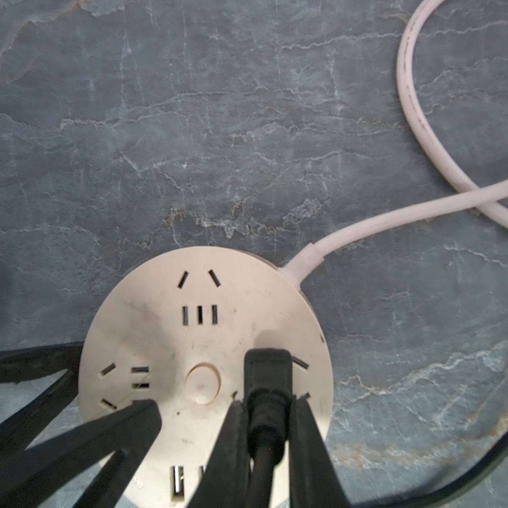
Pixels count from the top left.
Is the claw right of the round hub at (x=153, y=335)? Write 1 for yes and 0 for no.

1

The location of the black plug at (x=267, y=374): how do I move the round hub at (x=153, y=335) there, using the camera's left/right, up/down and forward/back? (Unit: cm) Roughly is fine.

5 cm to the right, 1 cm down, 2 cm back

